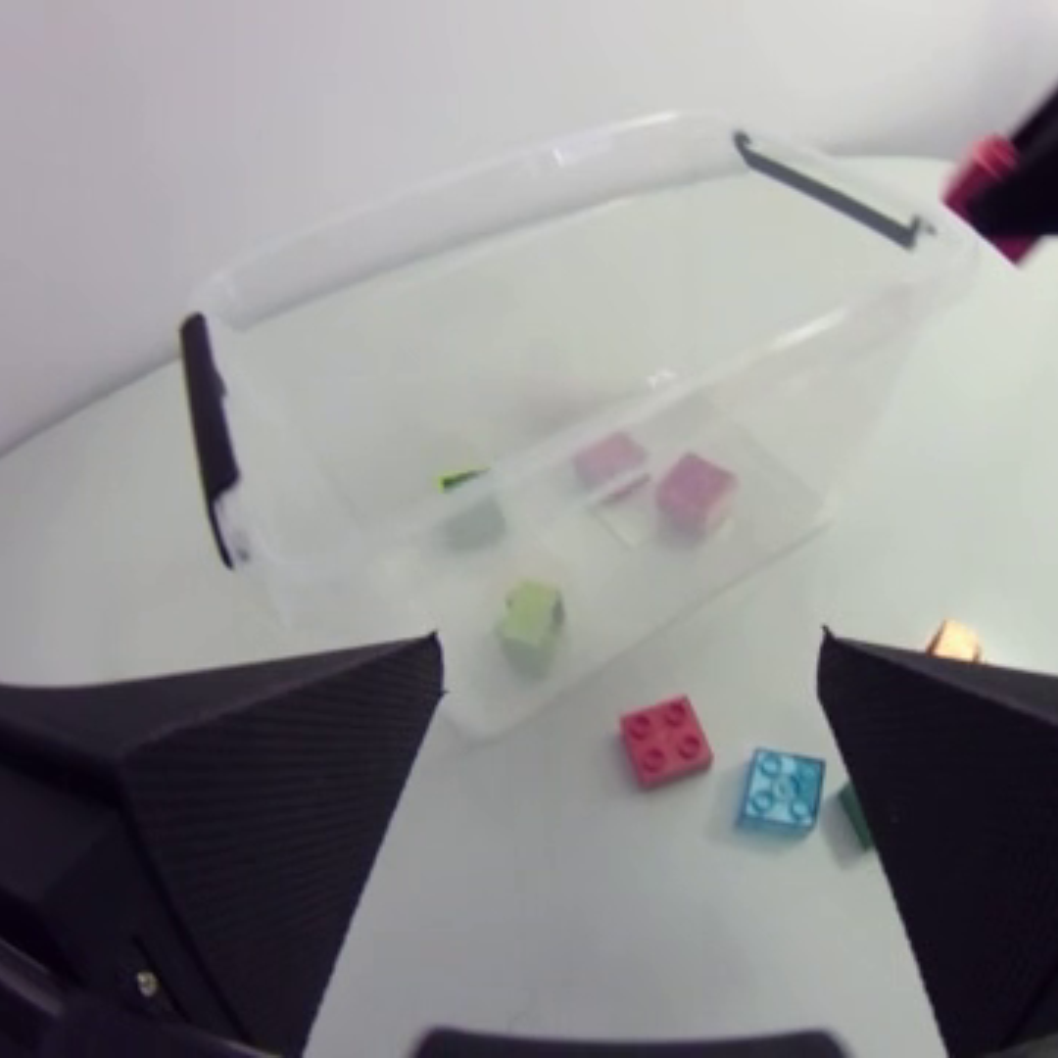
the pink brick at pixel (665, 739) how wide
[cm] Around 3.2 cm, I'd say.
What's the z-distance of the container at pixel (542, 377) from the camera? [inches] Maybe 14.3 in.
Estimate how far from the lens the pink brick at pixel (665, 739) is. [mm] 266 mm from the camera.
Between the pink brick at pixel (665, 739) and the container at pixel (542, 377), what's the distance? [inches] Straight line: 7.9 in.
